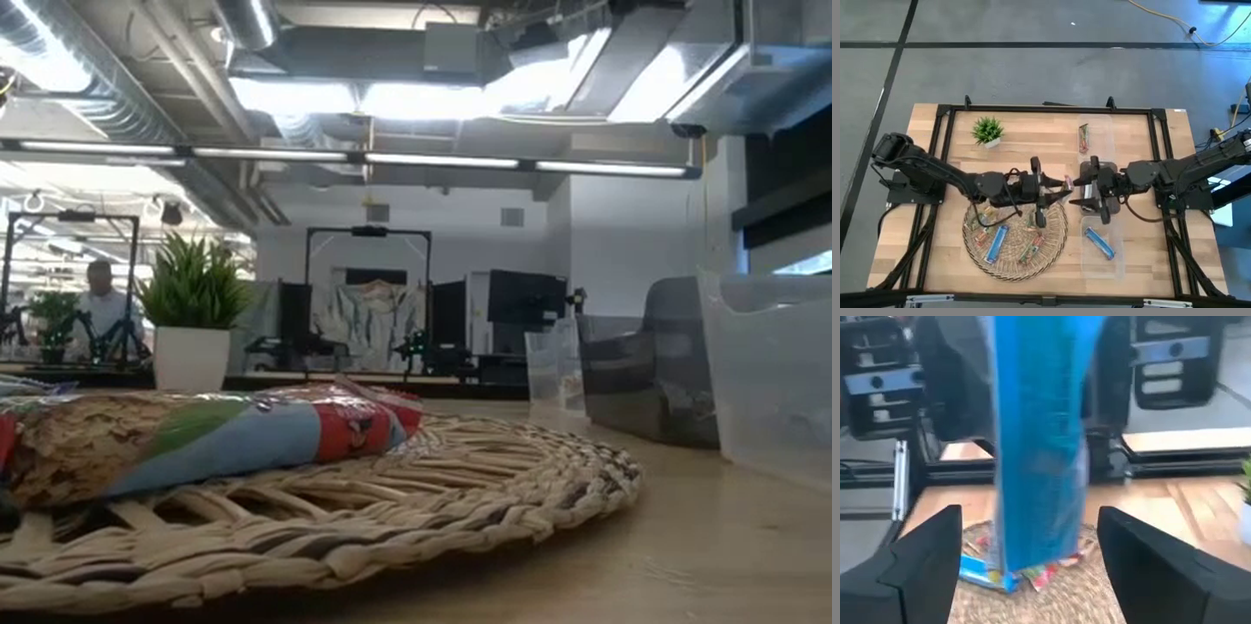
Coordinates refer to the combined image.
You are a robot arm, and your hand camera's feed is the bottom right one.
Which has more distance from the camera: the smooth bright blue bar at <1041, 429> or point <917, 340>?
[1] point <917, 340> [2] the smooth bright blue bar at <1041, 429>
1

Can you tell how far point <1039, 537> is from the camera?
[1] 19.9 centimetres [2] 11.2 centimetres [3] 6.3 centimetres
2

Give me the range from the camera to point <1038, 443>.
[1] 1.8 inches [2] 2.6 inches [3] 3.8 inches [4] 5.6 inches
3

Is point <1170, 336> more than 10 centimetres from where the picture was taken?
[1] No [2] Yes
2

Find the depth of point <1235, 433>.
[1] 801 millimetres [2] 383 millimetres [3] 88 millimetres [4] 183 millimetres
1

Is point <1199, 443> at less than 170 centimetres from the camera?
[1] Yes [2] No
1

